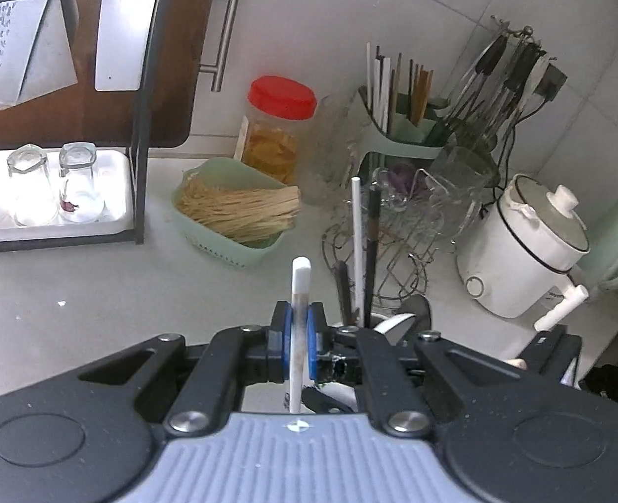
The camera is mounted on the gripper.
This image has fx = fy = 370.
Input: Tell me if the spot at pixel column 188, row 290 is farther away than the spot at pixel column 563, row 189.
[A] Yes
[B] No
Output: B
Input: Tell me if the spot at pixel column 320, row 157 is farther away than the spot at pixel column 164, row 230.
[A] No
[B] Yes
Output: B
Input: The spot at pixel column 164, row 230 to the spot at pixel column 320, row 157, how far?
[A] 25.4 centimeters
[B] 12.9 centimeters
Output: A
Input: I'm wondering how far the spot at pixel column 188, row 290 is from the spot at pixel column 563, row 189.
[A] 121.2 centimeters
[B] 55.7 centimeters
[C] 25.6 centimeters
Output: B
